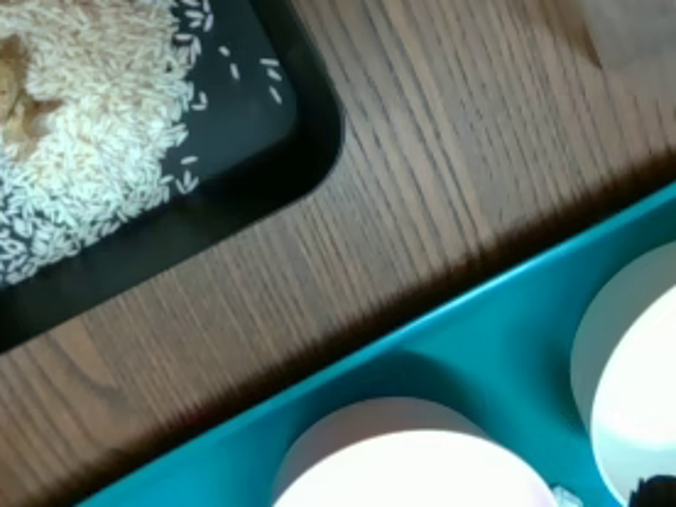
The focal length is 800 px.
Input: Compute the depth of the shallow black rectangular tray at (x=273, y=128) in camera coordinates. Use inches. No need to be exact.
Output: ~11 in
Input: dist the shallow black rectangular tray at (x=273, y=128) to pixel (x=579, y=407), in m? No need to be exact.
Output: ~0.16 m
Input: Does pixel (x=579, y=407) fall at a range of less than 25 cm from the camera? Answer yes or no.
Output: no
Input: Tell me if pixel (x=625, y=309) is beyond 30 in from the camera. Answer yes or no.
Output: no
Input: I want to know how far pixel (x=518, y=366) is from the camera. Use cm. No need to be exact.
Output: ~34 cm
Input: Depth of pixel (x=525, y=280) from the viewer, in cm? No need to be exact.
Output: ~33 cm
